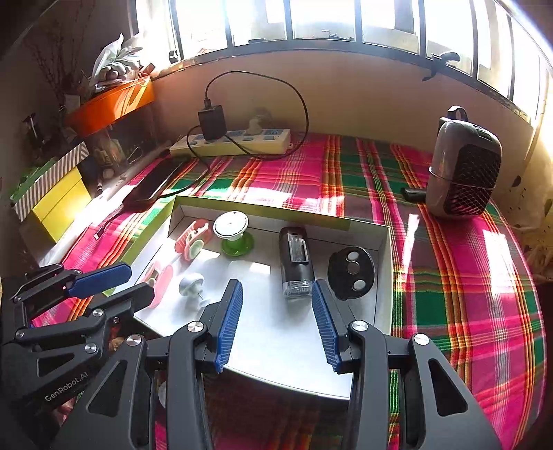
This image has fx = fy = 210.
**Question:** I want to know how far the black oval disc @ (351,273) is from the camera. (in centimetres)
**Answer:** 16.2

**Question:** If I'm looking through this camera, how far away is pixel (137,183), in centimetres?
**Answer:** 35.5

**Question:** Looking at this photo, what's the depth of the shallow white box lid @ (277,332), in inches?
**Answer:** 6.1

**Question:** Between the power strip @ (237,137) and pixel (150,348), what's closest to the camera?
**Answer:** pixel (150,348)

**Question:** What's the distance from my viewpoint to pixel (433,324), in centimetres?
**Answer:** 13.7

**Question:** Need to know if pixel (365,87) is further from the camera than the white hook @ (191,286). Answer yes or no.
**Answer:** Yes

